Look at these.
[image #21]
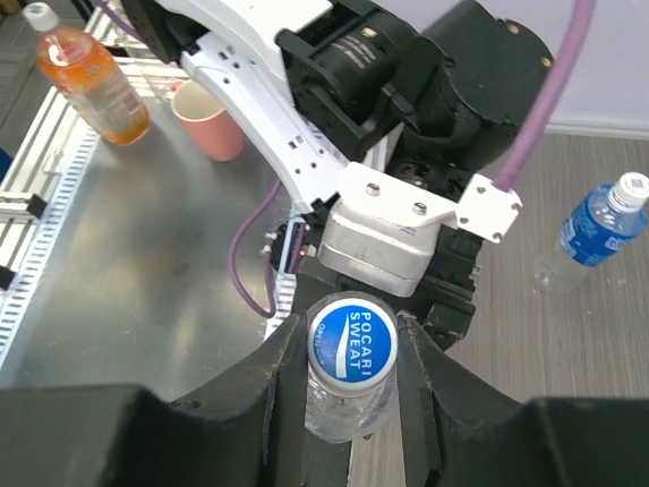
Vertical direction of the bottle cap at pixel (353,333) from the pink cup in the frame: down
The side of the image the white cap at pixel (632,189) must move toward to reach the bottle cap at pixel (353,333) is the left.
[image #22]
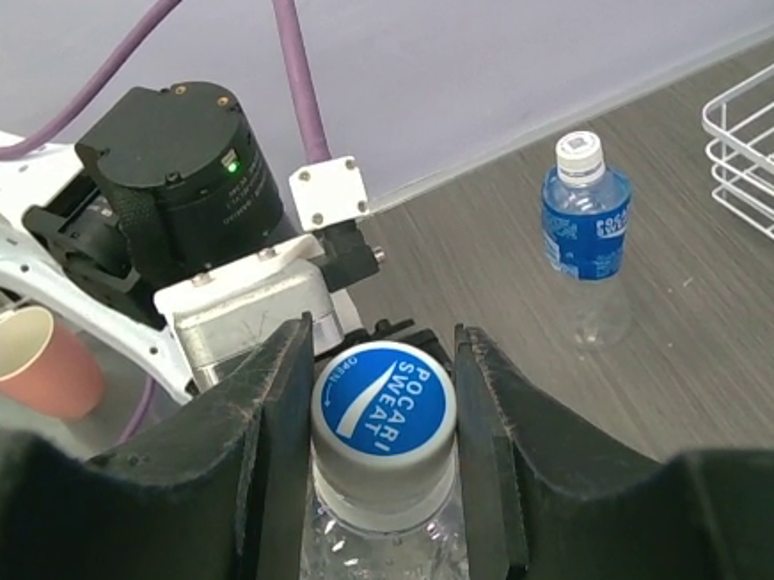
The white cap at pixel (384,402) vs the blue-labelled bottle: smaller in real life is the white cap.
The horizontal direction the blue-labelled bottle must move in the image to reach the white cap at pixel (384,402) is left.
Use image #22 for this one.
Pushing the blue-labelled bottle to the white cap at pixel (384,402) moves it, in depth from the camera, closer
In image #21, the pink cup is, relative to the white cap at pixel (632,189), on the left.
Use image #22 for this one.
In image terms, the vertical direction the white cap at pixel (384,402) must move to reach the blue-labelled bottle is up.
